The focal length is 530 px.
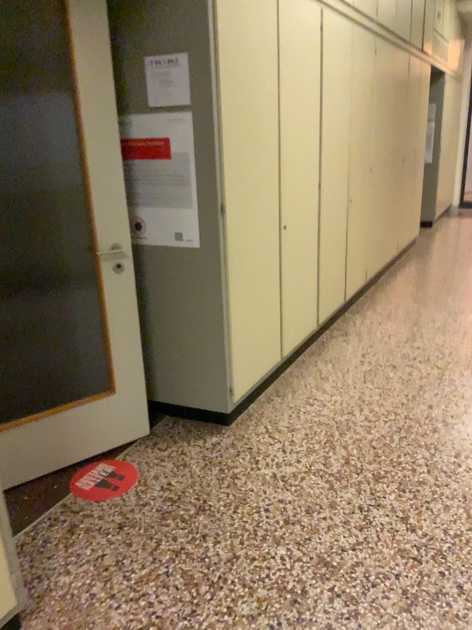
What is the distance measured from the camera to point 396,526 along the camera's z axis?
2008 mm

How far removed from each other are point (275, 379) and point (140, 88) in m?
1.77

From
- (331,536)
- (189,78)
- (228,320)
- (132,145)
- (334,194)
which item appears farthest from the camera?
(334,194)

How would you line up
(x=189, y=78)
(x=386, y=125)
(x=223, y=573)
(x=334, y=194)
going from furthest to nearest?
1. (x=386, y=125)
2. (x=334, y=194)
3. (x=189, y=78)
4. (x=223, y=573)

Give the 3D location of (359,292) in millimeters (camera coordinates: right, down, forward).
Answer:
(1119, -137, 4746)

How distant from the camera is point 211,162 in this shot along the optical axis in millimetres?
2312

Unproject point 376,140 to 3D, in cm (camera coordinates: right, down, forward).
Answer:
(124, -147, 462)

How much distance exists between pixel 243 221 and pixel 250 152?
13.1 inches

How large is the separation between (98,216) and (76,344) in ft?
2.98

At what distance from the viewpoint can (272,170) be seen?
279cm

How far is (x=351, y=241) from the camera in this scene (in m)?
4.27

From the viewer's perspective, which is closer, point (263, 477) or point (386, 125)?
point (263, 477)

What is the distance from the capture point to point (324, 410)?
284 cm

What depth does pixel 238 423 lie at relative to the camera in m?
2.75

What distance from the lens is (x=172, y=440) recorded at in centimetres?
264

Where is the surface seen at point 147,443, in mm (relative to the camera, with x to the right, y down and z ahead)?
(-438, 675, 2631)

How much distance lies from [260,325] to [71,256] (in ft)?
3.49

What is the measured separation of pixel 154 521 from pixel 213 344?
86 cm

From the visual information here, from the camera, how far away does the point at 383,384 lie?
3100 mm

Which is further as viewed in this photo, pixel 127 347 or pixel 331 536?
pixel 127 347

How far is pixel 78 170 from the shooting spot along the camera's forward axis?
2215mm

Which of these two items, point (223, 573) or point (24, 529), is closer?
point (223, 573)

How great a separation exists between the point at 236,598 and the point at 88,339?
160 centimetres
